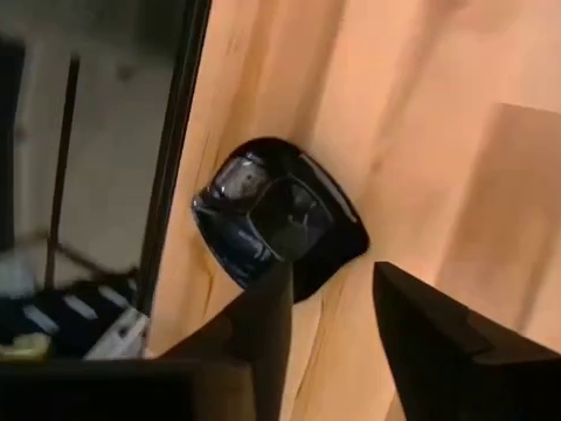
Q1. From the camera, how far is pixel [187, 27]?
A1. About 26.0 cm.

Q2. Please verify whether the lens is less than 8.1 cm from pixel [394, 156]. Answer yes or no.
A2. No

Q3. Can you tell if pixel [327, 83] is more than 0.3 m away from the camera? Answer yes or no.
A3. No

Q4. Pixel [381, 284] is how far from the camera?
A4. Around 9.3 cm.

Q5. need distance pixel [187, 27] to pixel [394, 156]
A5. I get 16.8 cm.

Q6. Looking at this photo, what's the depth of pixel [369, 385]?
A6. Roughly 21.1 cm from the viewpoint.

